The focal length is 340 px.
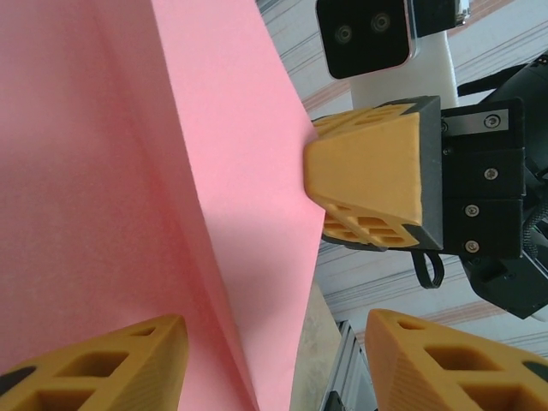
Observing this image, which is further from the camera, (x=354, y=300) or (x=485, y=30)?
(x=354, y=300)

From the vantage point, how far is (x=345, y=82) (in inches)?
26.07

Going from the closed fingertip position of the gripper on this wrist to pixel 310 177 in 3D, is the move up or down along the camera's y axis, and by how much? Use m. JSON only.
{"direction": "up", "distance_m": 0.042}

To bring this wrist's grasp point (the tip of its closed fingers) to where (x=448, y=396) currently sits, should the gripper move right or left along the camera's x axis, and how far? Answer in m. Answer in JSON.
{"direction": "right", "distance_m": 0.028}

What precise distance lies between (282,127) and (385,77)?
101mm

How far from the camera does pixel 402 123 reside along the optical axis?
9.8cm

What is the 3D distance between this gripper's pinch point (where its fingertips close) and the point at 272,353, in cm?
2.7

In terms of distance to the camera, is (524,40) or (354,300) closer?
(524,40)

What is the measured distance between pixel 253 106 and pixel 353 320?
0.764 metres

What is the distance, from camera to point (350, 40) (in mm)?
161

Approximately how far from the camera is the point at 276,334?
0.112 m

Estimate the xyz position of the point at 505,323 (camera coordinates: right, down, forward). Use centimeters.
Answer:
(44.8, 22.8, 62.8)

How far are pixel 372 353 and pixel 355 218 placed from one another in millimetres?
42

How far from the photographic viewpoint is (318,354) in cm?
58.5

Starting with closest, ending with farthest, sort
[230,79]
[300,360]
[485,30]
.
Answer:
[230,79], [300,360], [485,30]

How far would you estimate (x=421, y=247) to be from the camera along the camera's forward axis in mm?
121

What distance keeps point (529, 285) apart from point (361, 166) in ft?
0.636

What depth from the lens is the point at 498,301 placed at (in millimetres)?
223

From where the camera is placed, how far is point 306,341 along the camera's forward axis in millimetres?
570

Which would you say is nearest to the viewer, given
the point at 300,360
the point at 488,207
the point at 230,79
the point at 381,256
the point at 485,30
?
the point at 230,79

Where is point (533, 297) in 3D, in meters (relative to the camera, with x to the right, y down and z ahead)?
(0.172, 0.062, 0.216)

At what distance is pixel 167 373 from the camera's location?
0.079 meters

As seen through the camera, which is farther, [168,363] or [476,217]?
[476,217]

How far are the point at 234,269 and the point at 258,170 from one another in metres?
0.028

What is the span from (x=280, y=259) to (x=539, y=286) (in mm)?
205

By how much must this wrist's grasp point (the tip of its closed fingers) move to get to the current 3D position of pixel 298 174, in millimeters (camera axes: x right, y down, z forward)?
(7, -43, 6)

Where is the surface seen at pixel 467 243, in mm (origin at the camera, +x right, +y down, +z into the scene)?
(84, 17, 142)
